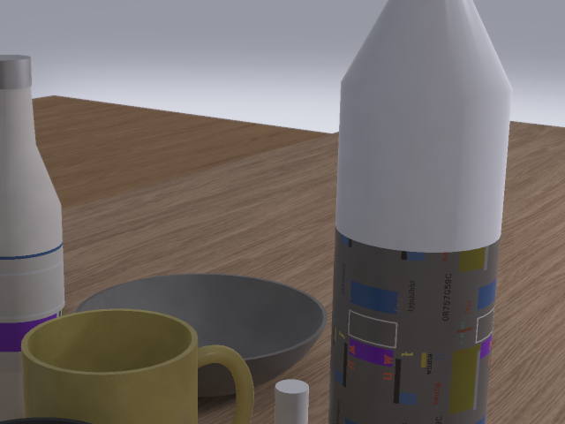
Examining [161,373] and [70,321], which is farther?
[70,321]

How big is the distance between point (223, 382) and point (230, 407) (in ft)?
0.109

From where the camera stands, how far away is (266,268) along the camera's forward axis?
3.209 ft

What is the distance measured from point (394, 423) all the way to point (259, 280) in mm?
284

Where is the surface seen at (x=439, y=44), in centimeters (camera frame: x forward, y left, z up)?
(49.8, -7.6, 8.1)

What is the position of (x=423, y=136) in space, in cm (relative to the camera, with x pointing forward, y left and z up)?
(49.7, -6.8, 3.6)

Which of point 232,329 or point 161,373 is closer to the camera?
point 161,373

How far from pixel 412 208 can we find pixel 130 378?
0.160m

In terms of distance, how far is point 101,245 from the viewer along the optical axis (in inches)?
40.98

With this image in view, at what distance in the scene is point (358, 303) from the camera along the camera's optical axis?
53.4 centimetres

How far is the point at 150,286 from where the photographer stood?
801mm

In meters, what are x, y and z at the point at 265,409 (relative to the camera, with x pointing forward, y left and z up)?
(0.688, 0.011, -0.132)

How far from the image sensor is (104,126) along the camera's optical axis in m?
5.688

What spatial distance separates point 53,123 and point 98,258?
4.915 metres

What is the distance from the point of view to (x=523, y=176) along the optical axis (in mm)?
1391

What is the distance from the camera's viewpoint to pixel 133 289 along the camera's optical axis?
792mm

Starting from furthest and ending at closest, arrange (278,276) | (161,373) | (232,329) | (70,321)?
1. (278,276)
2. (232,329)
3. (70,321)
4. (161,373)

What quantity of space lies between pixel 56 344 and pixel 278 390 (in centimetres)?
14.2

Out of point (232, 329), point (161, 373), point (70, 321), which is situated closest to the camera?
point (161, 373)

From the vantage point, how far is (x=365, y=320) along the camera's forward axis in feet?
1.747

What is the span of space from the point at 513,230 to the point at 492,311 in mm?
602

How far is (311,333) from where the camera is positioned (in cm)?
73.8

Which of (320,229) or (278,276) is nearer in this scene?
(278,276)
